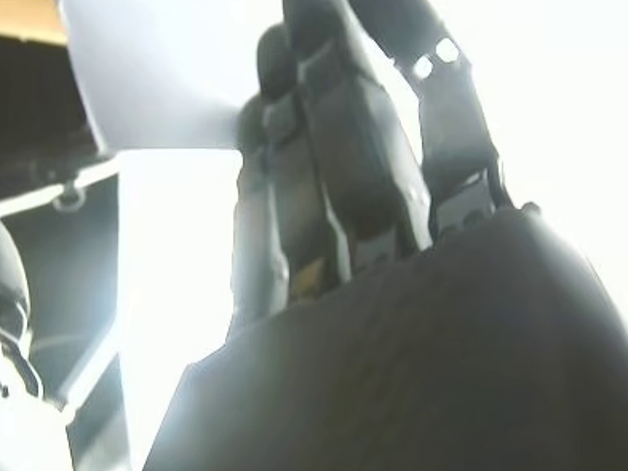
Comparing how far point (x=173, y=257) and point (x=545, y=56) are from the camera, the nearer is point (x=545, y=56).
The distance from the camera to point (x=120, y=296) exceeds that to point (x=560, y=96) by 0.307 m.
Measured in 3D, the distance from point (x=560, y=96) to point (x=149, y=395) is 0.531 m.
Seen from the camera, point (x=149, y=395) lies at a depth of 0.617 m.
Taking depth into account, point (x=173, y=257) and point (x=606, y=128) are 0.445 m apart.
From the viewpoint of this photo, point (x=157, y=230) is 0.581 m away.
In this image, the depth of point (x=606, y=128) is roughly 0.276 m.
